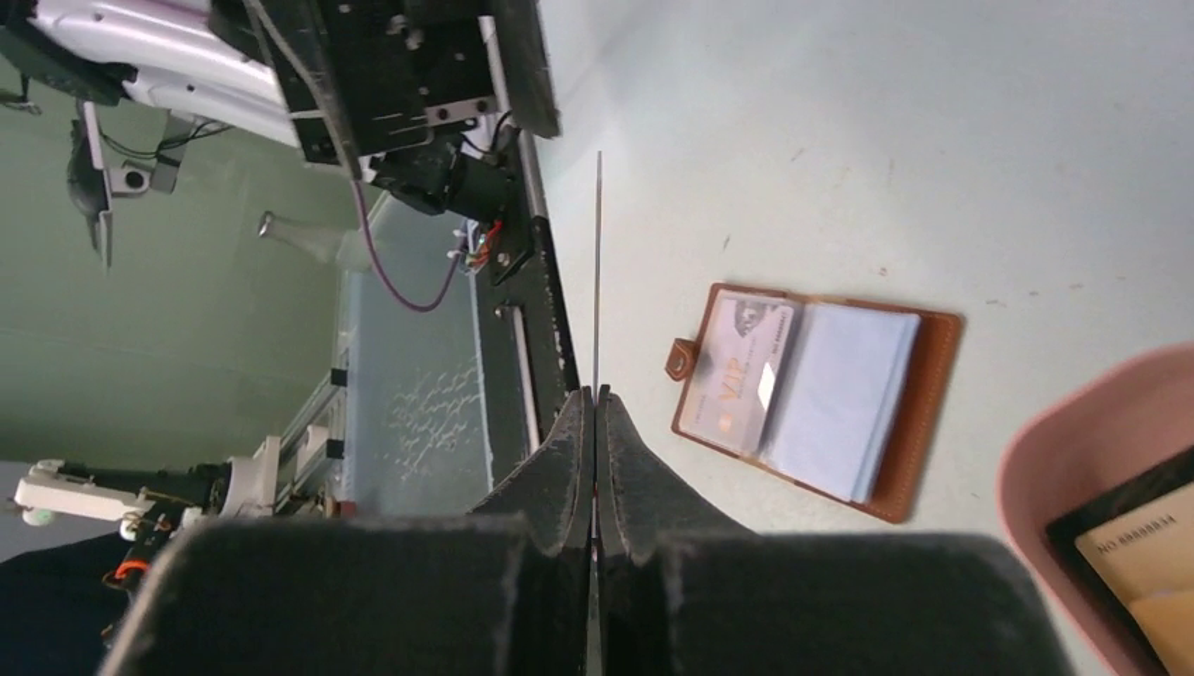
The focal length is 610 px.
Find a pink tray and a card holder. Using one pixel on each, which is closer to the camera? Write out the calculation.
Pink tray: pixel (1117, 428), depth ~ 21.7 cm
Card holder: pixel (938, 334), depth ~ 29.0 cm
Comparison: 21.7 < 29.0
Closer: pink tray
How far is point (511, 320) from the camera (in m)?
0.603
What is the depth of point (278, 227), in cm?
90.6
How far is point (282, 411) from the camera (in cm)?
186.4
